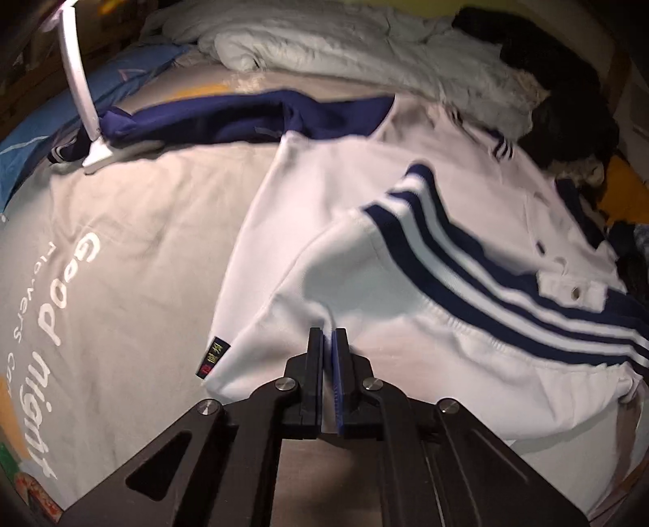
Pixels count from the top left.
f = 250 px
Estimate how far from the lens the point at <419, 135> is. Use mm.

Roughly 319 mm.

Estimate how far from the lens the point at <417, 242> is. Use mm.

Roughly 140 mm.

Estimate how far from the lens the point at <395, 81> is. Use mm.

Roughly 421 mm.

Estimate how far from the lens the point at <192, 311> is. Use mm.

Roughly 133 mm.

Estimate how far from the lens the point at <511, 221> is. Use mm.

Roughly 223 mm.

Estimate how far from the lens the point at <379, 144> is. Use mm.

Roughly 254 mm.

